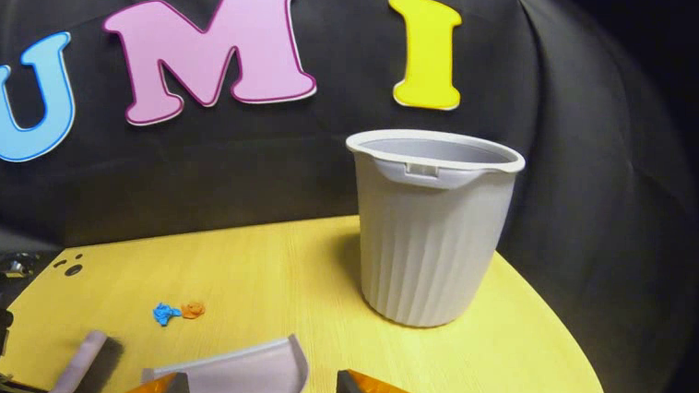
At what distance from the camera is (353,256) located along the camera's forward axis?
1.877 feet

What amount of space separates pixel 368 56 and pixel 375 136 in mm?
234

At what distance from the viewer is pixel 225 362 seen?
289 mm

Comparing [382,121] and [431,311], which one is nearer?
[431,311]

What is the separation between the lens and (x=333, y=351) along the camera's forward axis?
0.336 m

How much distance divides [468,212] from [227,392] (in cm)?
36.1

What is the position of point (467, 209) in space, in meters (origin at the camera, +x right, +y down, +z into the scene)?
(0.133, 0.011, 0.314)

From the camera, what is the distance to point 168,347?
0.304 meters

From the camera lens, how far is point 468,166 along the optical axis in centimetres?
29.1

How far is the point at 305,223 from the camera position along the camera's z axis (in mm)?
696

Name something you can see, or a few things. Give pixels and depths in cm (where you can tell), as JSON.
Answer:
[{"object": "dustpan", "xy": [239, 390], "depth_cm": 25.0}, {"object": "white ribbed garbage bin", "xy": [432, 224], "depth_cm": 32.6}, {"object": "broom", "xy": [87, 363]}]

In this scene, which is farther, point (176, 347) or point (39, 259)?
point (39, 259)

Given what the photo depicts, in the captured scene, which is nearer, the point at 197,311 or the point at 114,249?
the point at 197,311

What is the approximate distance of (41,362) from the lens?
0.192 meters

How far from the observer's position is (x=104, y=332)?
0.299m

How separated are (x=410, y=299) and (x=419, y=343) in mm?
76

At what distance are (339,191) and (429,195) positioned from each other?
383 mm

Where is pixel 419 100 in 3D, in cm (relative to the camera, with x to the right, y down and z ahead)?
(16.7, -24.4, 62.2)
